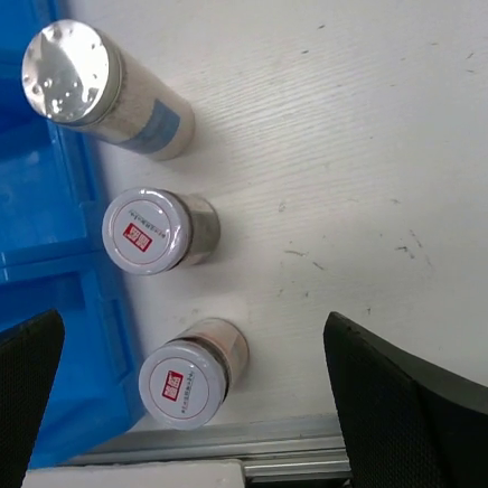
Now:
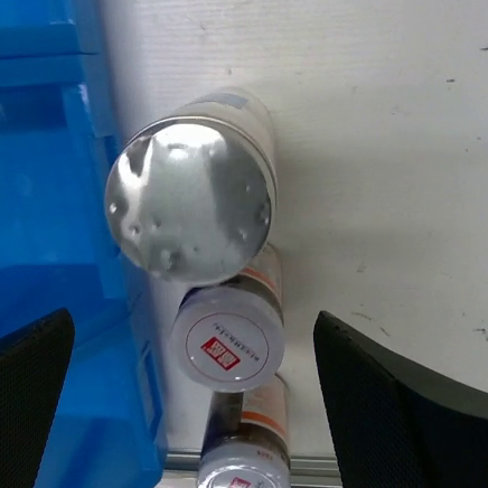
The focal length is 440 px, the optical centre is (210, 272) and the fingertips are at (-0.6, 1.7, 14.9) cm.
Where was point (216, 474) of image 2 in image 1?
[154, 365]
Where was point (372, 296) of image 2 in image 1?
[297, 231]
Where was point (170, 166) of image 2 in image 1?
[52, 45]
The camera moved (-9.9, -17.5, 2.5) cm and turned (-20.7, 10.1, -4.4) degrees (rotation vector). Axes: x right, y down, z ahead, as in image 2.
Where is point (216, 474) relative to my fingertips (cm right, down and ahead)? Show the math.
In image 1: (154, 365)
Lens distortion: small
With the camera's turn undone = (154, 365) rotated by (20.7, -10.1, 4.4) degrees = (72, 197)
Disparity in y = 197 - 474 = -277 px
Pixels from centre = 197 - 272 = -75 px
Depth = (focal length * move down - pixels from centre * move ahead) / disparity = (440 * (-17.5) - (-75) * 2.5) / (-277) = (-7700 - (-187.5)) / (-277) = -7512.5 / (-277) = 27.1 cm
Right of the camera = (x - centre x) * depth / focal length = (216 - 210) * 27.1 / 440 = 0.4 cm
Down from the camera = (y - centre y) * depth / focal length = (474 - 272) * 27.1 / 440 = 12.4 cm
Offset = (right, down, depth) - fingertips = (0.4, 12.4, 27.1) - (-0.6, 1.7, 14.9) = (1.0, 10.7, 12.2) cm
Would the fingertips close on that exact spot? no
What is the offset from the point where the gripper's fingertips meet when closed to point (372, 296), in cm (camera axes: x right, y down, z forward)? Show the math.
In image 1: (297, 231)
Lens distortion: small
With the camera's turn undone = (297, 231) rotated by (20.7, -10.1, 4.4) degrees = (232, 64)
Disparity in y = 64 - 296 = -232 px
Pixels from centre = 64 - 272 = -208 px
Depth = (focal length * move down - pixels from centre * move ahead) / disparity = (440 * (-17.5) - (-208) * 2.5) / (-232) = (-7700 - (-520)) / (-232) = -7180 / (-232) = 30.9 cm
Right of the camera = (x - centre x) * depth / focal length = (372 - 210) * 30.9 / 440 = 11.4 cm
Down from the camera = (y - centre y) * depth / focal length = (296 - 272) * 30.9 / 440 = 1.7 cm
Offset = (right, down, depth) - fingertips = (11.4, 1.7, 30.9) - (-0.6, 1.7, 14.9) = (12.0, 0.0, 16.0) cm
Would the fingertips close on that exact spot? no
